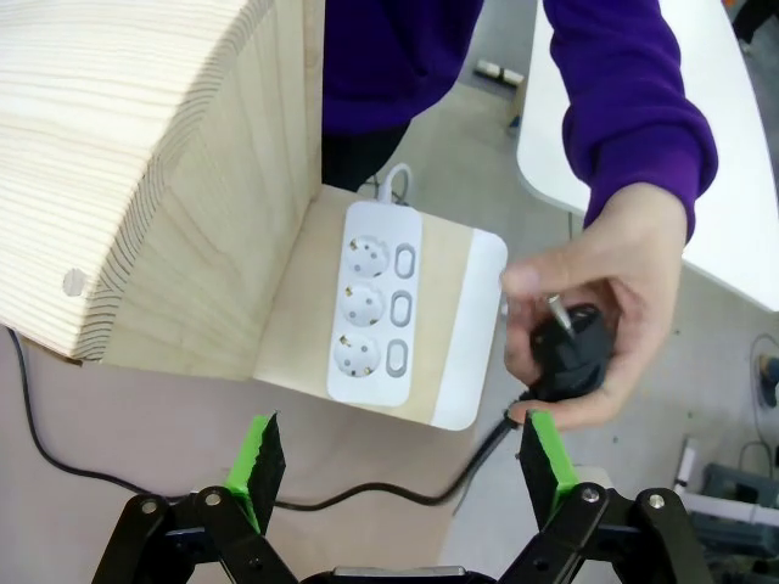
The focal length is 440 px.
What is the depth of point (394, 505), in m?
0.42
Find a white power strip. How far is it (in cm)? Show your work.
Pixel: (374, 321)
Endpoints: (367, 404), (387, 205)
Apparent size = √((387 - 367)² + (404 - 205)²) = 200 px
True size ≈ 17.4 cm
Depth = focal length × true size / apparent size = 440 × 17.4 / 200 = 38.3 cm
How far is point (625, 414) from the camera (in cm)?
142.4
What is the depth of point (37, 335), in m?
0.10
